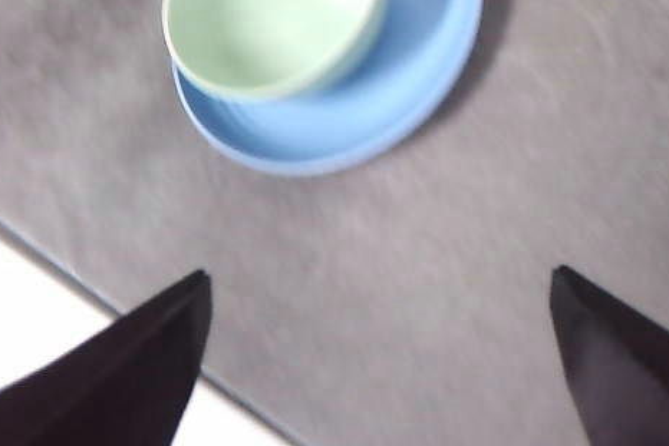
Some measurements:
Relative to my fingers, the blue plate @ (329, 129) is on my left.
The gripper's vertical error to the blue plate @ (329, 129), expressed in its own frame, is 2.4 inches down.
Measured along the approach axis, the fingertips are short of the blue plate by 9.6 inches.
